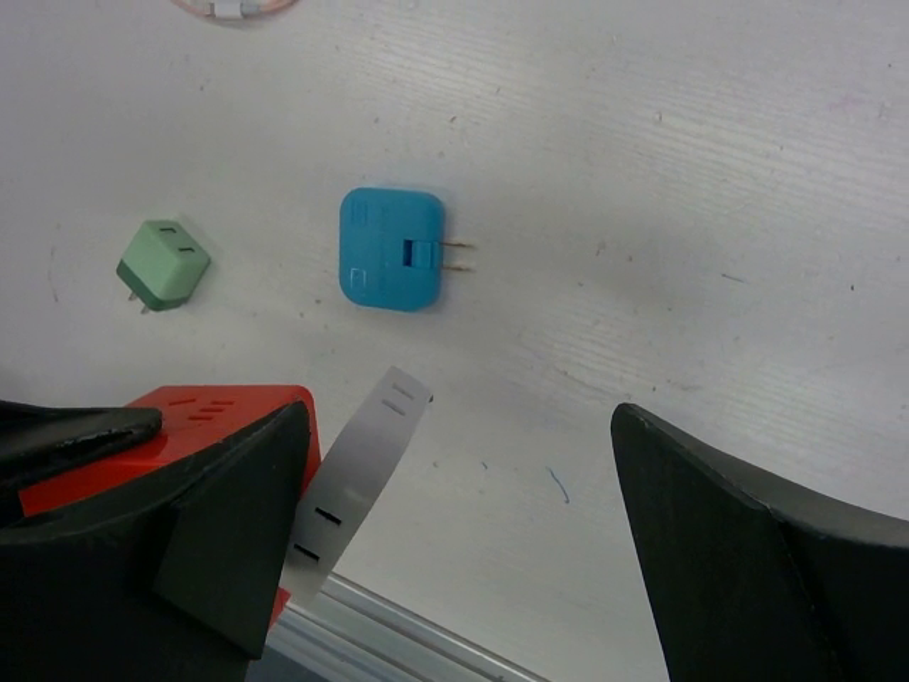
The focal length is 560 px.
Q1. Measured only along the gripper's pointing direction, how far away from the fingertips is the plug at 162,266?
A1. 17.6 centimeters.

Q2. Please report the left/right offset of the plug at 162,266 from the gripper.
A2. Left by 18.6 centimeters.

